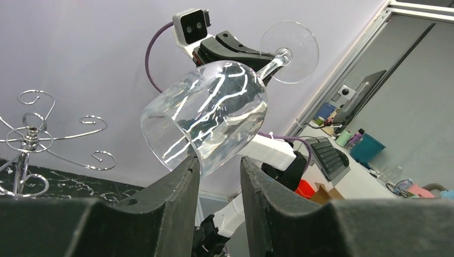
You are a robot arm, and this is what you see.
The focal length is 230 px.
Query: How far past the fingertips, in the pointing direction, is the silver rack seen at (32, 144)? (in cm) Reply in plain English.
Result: The gripper's remaining advance to be level with the silver rack seen at (32, 144) is 12.3 cm.
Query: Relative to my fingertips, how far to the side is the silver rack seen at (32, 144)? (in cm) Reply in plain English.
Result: The off-center distance of the silver rack seen at (32, 144) from the gripper centerline is 28.6 cm to the left.
